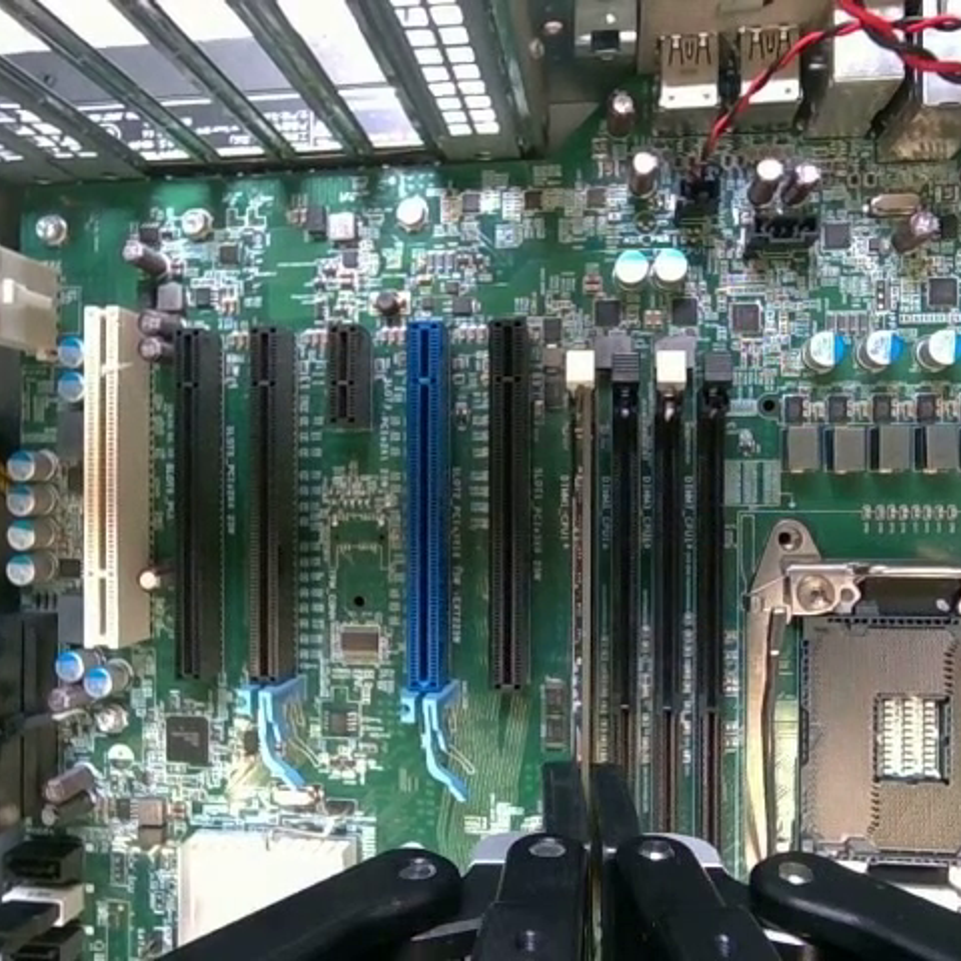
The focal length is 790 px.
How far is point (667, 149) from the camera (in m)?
0.194
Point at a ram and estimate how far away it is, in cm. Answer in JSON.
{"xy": [579, 541], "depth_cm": 19.7}
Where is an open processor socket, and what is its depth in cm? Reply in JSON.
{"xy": [913, 731], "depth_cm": 18.7}
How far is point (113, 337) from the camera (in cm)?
19.6
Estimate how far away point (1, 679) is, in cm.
19.4
